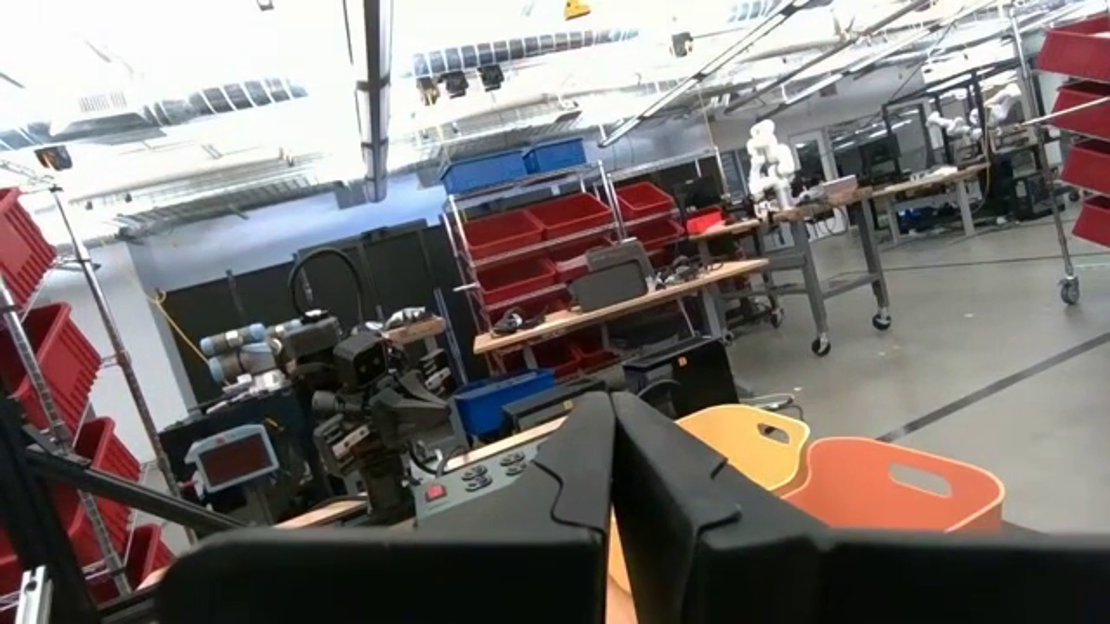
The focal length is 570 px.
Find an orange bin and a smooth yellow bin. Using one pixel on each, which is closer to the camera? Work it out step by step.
Orange bin: pixel (854, 494), depth ≈ 41.6 cm
Smooth yellow bin: pixel (725, 425), depth ≈ 56.3 cm
Comparison: 41.6 < 56.3
Closer to the camera: orange bin
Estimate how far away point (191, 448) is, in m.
2.183
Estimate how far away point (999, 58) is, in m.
4.615
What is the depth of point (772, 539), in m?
0.053
